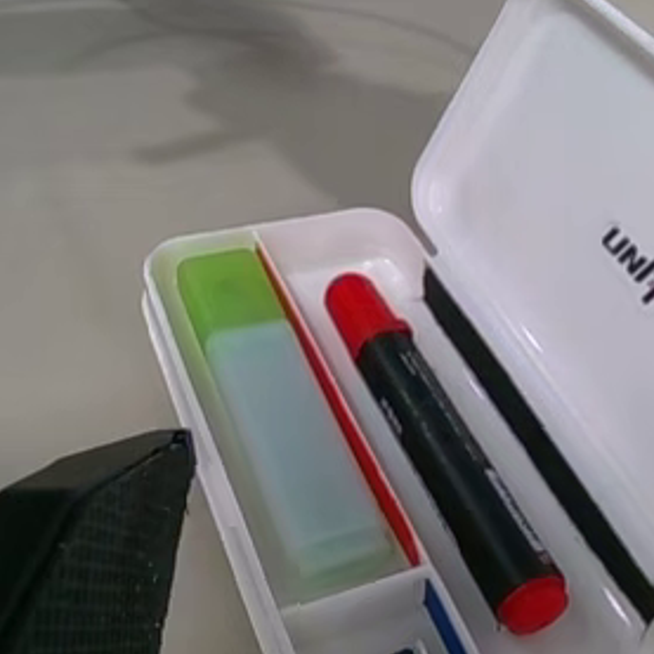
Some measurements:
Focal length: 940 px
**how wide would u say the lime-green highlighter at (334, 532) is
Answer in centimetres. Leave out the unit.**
2.6

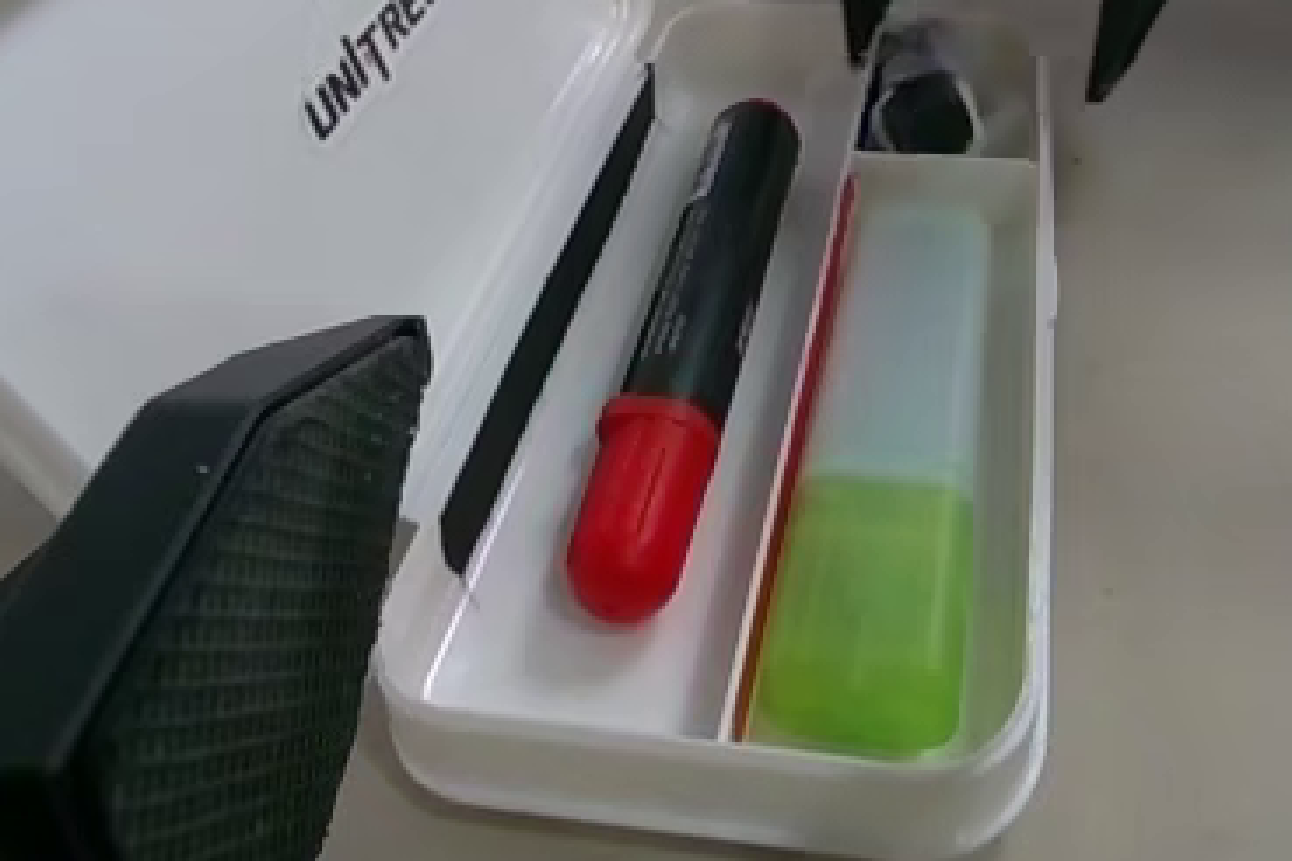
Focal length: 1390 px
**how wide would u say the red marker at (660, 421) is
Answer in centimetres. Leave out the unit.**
1.6

